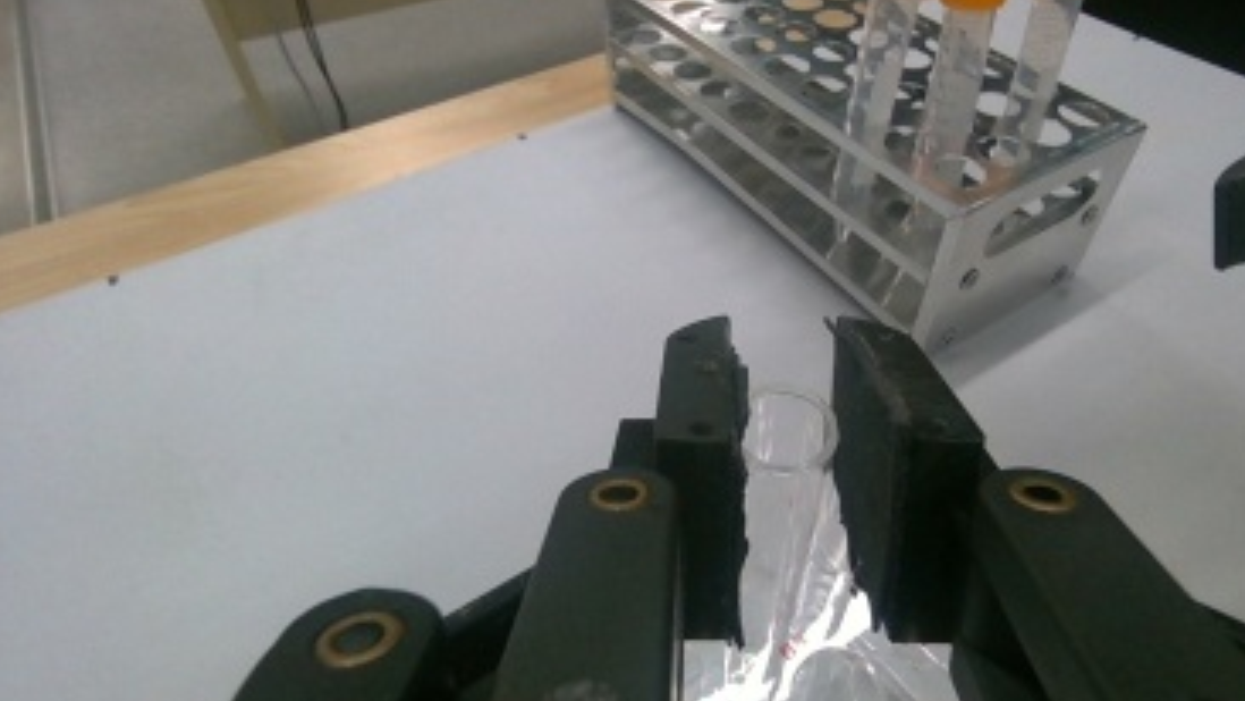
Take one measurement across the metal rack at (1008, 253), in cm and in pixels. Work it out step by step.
True span ≈ 25.6 cm
Edge pixels: (610, 30), (1079, 256)
Apparent span = √((1079 − 610)² + (256 − 30)²) = 521 px
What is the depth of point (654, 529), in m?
0.069
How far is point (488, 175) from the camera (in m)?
0.378
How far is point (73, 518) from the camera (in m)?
0.240
